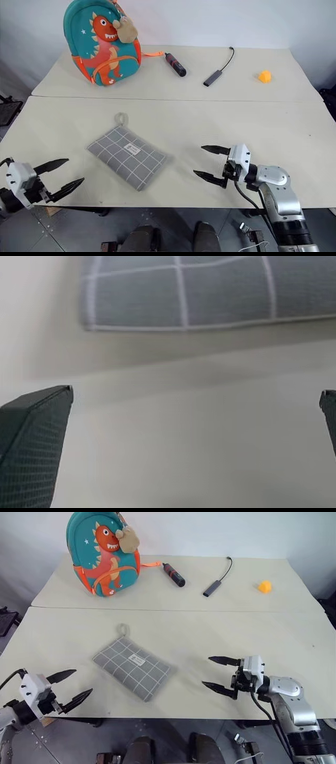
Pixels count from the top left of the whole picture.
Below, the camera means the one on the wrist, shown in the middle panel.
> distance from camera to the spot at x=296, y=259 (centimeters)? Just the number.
16.7
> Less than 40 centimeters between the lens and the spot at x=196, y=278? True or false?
true
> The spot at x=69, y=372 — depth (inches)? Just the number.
6.8
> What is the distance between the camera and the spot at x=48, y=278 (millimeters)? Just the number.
218
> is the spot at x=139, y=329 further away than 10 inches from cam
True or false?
false
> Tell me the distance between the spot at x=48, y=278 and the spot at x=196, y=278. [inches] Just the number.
3.8
